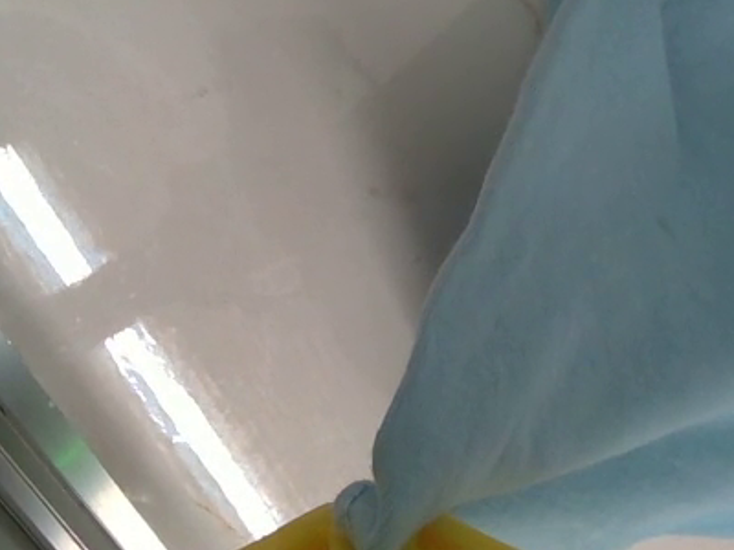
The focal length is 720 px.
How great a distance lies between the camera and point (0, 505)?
0.189 metres

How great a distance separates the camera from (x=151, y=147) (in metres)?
0.167

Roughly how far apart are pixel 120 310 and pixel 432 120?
89 millimetres

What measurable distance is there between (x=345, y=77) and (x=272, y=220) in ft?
0.124

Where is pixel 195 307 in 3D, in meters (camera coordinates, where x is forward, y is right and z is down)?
(0.178, -0.042, 0.008)

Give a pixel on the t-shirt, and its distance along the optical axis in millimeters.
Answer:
[694,242], 189 millimeters

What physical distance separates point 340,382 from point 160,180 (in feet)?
0.222

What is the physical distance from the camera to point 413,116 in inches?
6.75

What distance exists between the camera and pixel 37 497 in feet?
0.613

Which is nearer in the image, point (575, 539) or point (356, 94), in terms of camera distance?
point (356, 94)

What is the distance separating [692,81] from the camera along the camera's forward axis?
0.179 metres

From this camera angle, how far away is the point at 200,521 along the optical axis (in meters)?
0.194

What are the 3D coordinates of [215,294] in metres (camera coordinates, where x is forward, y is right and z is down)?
(0.178, -0.037, 0.005)

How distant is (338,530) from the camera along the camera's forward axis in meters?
0.084

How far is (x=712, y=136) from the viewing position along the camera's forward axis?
183 mm

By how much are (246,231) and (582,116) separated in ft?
0.280
